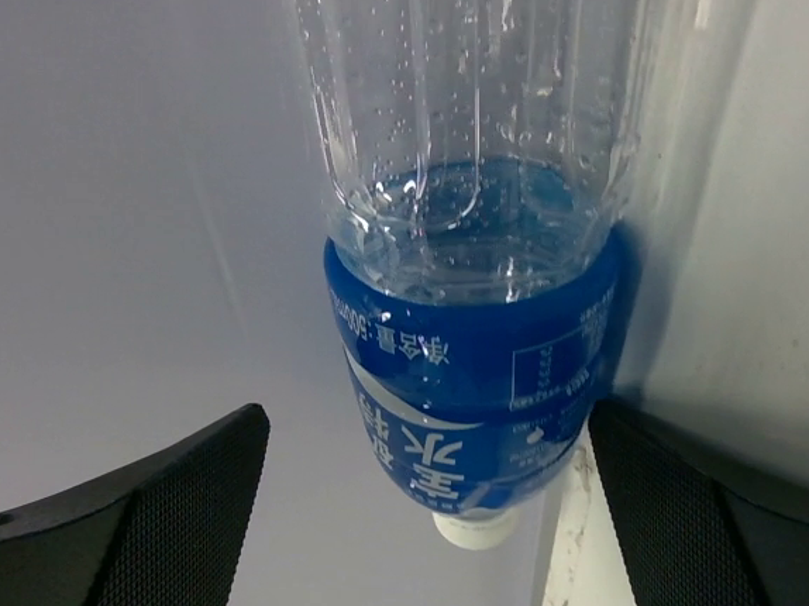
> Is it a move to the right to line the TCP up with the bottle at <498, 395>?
Yes.
